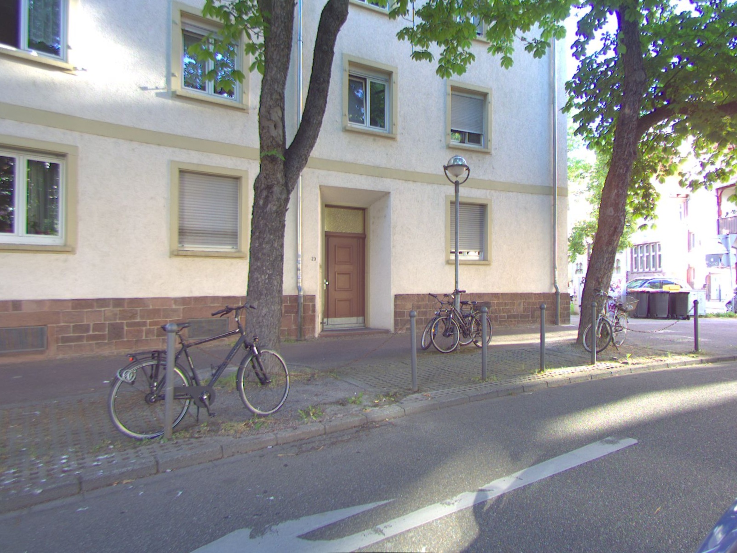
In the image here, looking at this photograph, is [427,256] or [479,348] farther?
[427,256]

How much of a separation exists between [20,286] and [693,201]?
152ft

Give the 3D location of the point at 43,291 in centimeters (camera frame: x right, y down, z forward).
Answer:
(-542, 24, 782)

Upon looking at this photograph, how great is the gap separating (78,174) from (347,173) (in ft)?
17.5

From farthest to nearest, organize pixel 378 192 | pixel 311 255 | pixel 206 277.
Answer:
pixel 378 192 → pixel 311 255 → pixel 206 277

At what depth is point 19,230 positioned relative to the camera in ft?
25.5

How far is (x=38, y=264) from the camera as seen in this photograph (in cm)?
777

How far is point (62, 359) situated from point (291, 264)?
4465 millimetres

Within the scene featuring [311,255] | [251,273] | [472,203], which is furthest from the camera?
[472,203]

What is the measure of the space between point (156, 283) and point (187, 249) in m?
0.84

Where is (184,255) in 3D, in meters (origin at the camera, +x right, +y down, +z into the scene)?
(-3.59, -0.40, 9.06)

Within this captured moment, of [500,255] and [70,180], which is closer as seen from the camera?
[70,180]

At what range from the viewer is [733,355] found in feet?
27.9

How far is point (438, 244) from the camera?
1202 cm

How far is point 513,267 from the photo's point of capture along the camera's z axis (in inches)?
510

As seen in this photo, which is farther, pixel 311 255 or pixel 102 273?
pixel 311 255

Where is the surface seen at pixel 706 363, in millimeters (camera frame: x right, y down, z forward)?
(5938, 1475, 7832)

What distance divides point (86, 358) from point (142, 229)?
237cm

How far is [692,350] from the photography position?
886 cm

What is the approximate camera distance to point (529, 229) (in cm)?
1308

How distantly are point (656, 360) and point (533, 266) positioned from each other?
5465 millimetres

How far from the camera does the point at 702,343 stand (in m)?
9.39

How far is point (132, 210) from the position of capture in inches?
338
